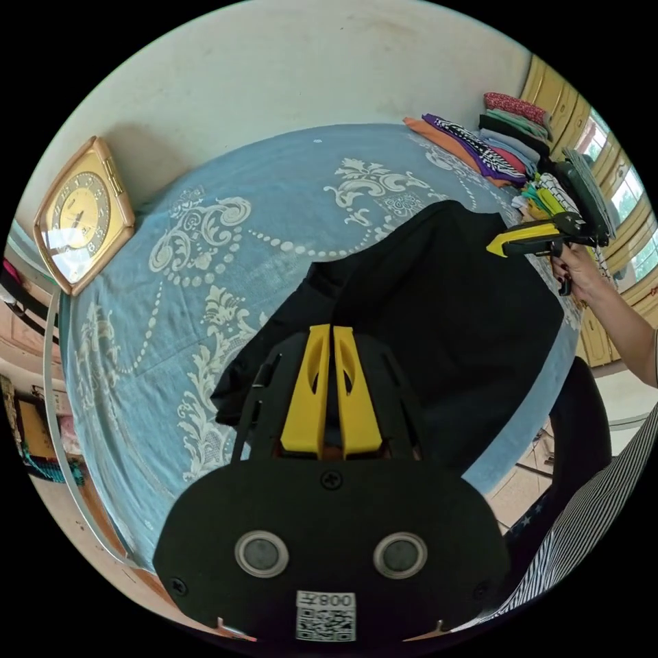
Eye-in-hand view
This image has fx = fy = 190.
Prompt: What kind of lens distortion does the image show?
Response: The image shows a strong fisheye distortion, with a circular view surrounded by black.

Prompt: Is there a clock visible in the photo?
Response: Yes, a clock is visible on the left side.

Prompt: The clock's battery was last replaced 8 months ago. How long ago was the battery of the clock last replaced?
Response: 8 months ago

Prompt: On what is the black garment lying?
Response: On the bed

Prompt: The point at (465,194) and the point at (164,347): which one is nearer to the camera?
Response: The point at (164,347).

Prompt: For this image, determine the depth of the matt blue woven bedcover near (205,227).
Response: 0.410 meters.

